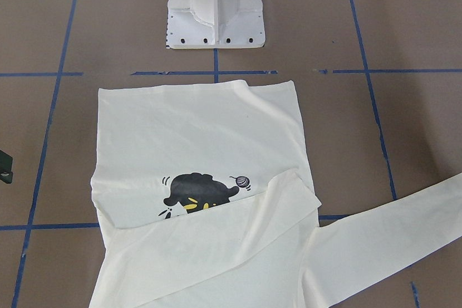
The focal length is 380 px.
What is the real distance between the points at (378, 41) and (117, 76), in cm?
71.4
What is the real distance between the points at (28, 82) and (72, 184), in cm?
31.9
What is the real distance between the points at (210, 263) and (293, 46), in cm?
63.0
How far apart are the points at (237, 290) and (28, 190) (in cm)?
50.7
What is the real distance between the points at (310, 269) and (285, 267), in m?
0.051
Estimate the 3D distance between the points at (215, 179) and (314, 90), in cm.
36.3
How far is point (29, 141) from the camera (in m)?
0.891
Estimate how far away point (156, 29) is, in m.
1.057
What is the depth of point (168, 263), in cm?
78.5
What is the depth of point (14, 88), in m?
0.958
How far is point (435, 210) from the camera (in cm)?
86.1
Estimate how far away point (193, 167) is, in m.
0.882
